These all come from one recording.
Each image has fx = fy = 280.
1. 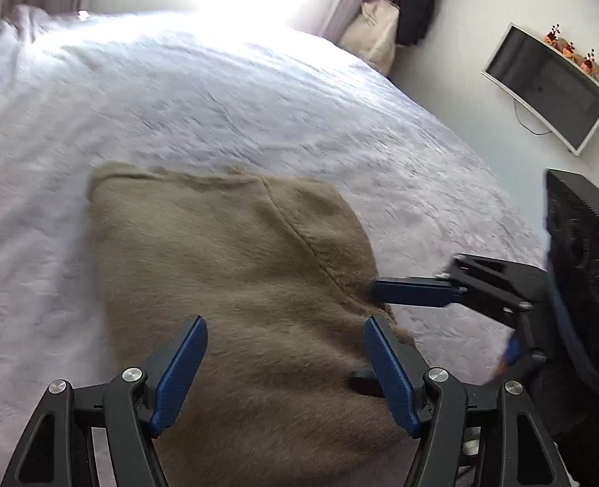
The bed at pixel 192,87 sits 40.0 cm from the camera.
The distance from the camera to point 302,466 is 11.1 cm.
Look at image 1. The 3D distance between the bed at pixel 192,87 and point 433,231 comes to 45.0 cm.
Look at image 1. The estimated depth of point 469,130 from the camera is 132.4 cm.
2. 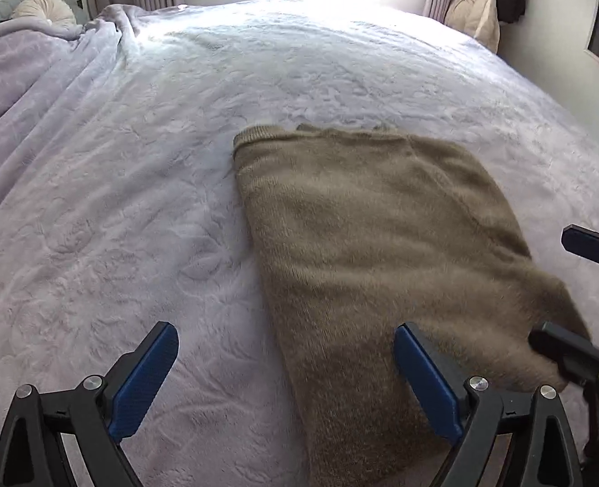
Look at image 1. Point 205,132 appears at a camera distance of 33.2 cm.
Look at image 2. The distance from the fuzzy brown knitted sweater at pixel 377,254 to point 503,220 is 11.9 cm.
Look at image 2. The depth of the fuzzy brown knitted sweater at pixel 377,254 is 15.4 cm.
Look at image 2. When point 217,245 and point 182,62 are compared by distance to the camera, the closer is point 217,245.
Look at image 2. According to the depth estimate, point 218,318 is 16.3 cm from the camera.
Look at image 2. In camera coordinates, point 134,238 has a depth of 19.5 cm.
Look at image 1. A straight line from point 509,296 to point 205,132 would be 36.7 cm long.
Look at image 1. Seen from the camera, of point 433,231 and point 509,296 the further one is point 433,231.
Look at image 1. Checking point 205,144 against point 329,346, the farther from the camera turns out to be point 205,144.
